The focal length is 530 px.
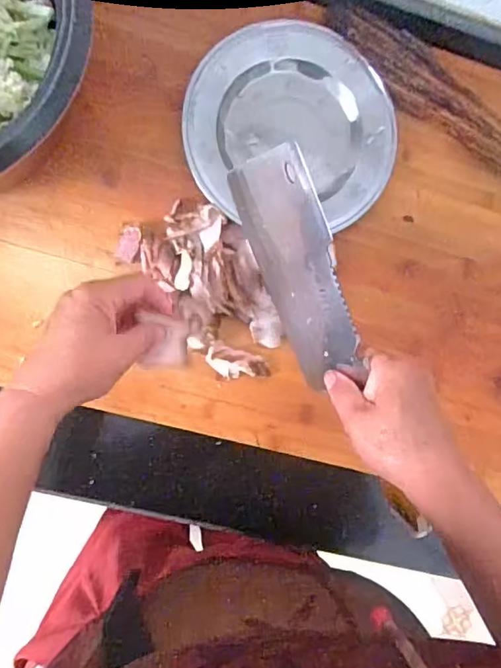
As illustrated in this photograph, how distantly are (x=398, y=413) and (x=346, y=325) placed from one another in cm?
7.1

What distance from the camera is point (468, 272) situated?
56.0 cm

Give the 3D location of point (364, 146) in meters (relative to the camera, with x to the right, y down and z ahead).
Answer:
(0.118, -0.194, 0.546)

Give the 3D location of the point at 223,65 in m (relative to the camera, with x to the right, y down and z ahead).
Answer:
(-0.027, -0.263, 0.516)

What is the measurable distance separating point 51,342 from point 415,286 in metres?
0.372

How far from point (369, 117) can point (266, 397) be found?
306 millimetres

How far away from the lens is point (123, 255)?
50.6 cm

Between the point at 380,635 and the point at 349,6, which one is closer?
the point at 380,635

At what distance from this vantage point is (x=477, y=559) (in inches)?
12.75

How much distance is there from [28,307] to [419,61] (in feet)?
1.510

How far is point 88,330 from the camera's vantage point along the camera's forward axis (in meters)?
0.357

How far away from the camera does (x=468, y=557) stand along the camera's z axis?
1.082ft

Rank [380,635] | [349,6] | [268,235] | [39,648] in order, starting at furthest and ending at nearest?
[349,6], [39,648], [268,235], [380,635]

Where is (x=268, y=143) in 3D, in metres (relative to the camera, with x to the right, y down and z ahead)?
(0.018, -0.193, 0.534)

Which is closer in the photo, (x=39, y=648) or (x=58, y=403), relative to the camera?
(x=58, y=403)

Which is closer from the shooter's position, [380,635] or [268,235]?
[380,635]

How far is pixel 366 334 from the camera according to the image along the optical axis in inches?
21.26

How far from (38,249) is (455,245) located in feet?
1.397

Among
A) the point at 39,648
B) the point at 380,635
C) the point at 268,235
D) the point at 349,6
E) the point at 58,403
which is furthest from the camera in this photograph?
the point at 349,6

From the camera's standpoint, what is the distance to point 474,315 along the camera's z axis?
55.8 cm

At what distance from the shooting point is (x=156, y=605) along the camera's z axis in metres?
0.357

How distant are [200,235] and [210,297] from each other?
2.33 inches

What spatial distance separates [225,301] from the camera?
501 mm
